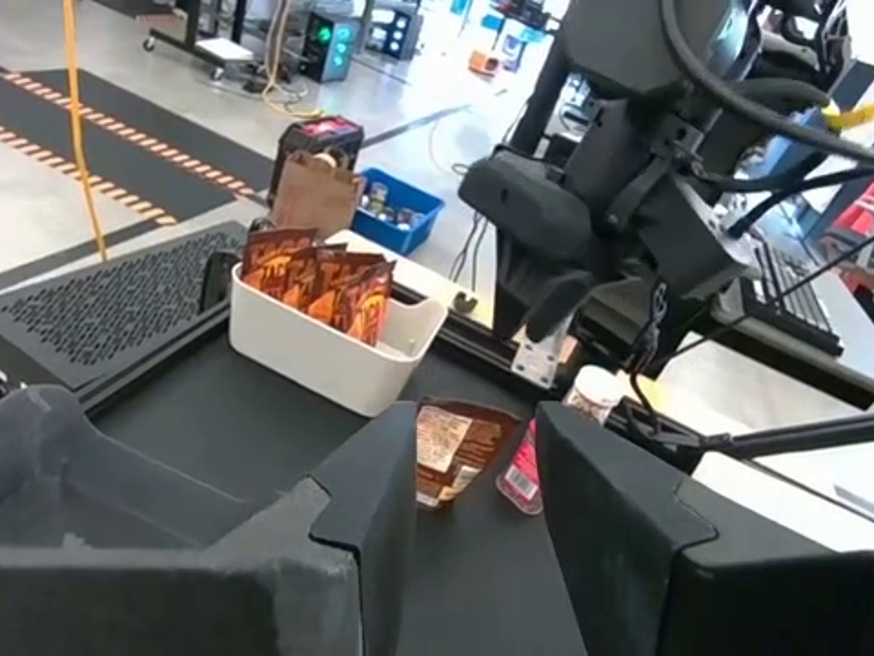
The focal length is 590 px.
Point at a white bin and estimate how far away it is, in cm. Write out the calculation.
Position in the image: (359, 374)
Opposite edges: (229, 326), (419, 362)
Size in the image = sqrt((419 - 229)^2 + (362 - 326)^2) = 193 px
Actual size ≈ 18.8 cm
Distance = focal length * actual size / size in the image = 590 * 18.8 / 193 = 57.5 cm
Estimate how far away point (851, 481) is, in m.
0.621
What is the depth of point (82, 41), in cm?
394.2
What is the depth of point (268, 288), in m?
0.558
